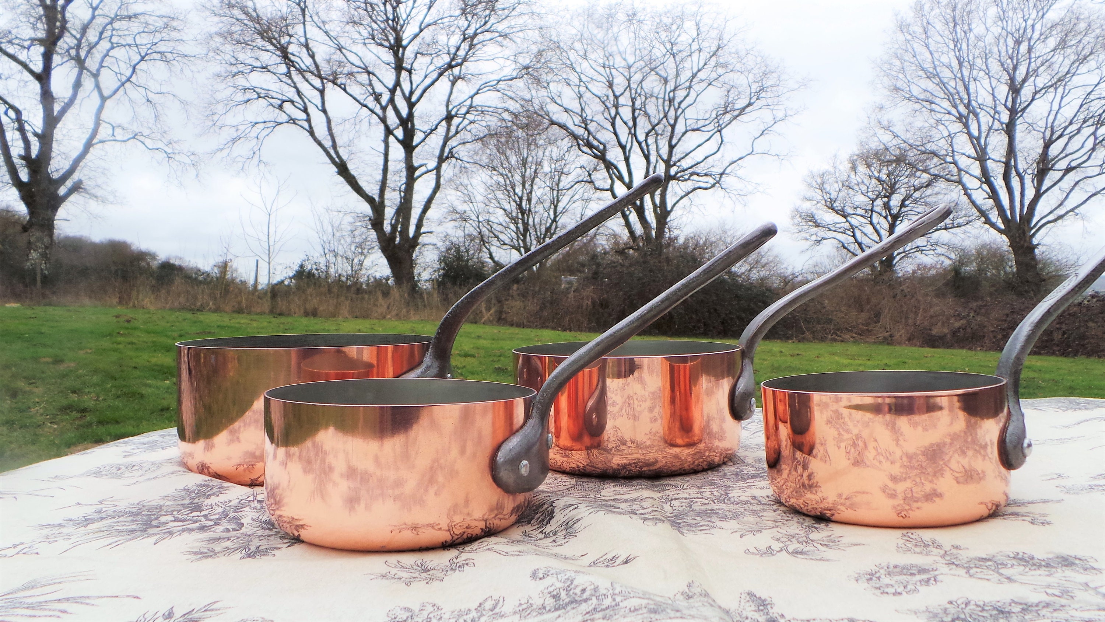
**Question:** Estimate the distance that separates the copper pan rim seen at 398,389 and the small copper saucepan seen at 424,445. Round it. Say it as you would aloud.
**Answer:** four inches

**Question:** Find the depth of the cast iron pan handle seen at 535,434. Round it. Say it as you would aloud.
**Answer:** sixteen inches

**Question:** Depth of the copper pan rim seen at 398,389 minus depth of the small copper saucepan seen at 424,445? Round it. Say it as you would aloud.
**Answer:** four inches

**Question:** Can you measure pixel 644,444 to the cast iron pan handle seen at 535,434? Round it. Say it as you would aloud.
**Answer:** five inches

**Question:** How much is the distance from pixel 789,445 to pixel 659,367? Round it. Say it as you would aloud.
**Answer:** four inches

